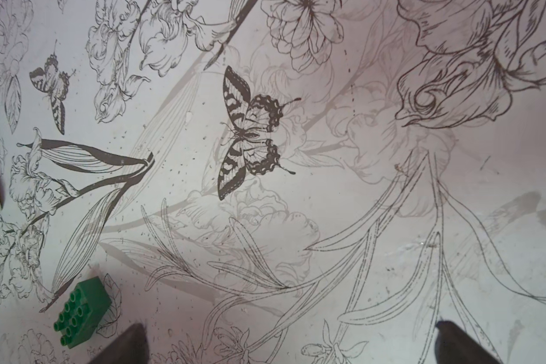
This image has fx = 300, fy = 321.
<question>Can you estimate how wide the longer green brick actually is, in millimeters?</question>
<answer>I'd say 36 mm.</answer>
